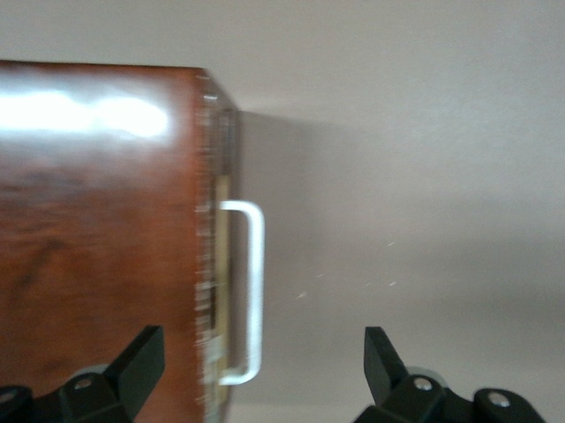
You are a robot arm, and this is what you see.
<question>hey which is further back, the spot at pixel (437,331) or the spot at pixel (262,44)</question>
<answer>the spot at pixel (437,331)</answer>
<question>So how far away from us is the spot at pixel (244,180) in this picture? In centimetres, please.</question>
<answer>around 43.2 centimeters</answer>
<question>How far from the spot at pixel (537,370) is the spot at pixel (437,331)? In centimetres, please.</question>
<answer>around 15.8 centimeters</answer>
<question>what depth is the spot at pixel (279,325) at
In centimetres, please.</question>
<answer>around 46.5 centimeters</answer>
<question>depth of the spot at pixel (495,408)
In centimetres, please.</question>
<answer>around 9.2 centimeters</answer>
